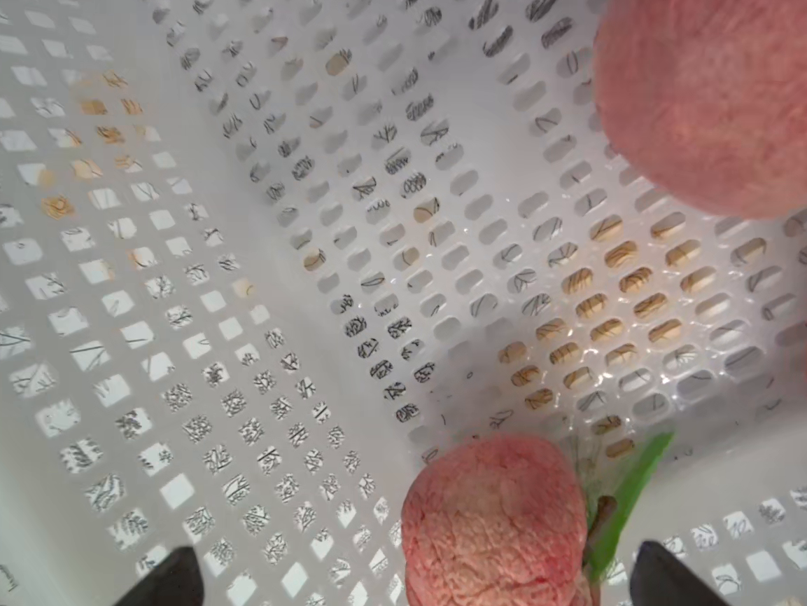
how far from the white basket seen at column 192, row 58 are the gripper tips right now approx. 18.7 cm
